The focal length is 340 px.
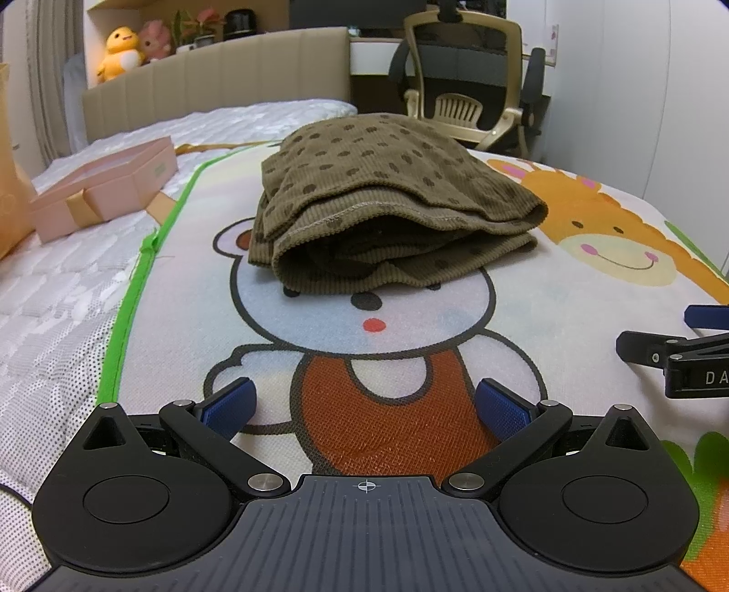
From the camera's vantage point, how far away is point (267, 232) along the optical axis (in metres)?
0.218

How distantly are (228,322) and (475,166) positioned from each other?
260 mm

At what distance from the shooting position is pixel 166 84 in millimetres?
1191

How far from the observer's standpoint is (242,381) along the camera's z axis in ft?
0.433

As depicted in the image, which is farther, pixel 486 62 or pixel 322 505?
pixel 486 62

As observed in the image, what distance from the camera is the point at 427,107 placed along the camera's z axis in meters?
1.220

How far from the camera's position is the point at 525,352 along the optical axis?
18.0 centimetres

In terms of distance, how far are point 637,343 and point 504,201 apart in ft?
0.524

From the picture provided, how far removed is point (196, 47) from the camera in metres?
1.231

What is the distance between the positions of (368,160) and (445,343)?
0.452 ft

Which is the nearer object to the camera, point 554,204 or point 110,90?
point 554,204

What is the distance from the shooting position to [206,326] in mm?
187

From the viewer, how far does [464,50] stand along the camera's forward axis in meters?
1.095

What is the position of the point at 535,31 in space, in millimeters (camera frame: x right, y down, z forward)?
(817, -1298, 1105)

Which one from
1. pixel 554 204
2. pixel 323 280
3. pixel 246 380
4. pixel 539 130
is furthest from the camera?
pixel 539 130

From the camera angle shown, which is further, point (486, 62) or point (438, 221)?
point (486, 62)

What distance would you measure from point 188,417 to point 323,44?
4.960ft

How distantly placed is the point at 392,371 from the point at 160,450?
116mm

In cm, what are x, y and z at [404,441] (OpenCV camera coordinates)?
(1.7, 6.2, 14.0)

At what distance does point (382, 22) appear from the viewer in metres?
1.308

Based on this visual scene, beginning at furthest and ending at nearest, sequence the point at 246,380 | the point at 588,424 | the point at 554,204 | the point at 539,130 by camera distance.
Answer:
the point at 539,130, the point at 554,204, the point at 246,380, the point at 588,424

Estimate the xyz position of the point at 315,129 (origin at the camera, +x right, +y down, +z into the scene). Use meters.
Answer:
(-0.049, -0.167, 0.300)
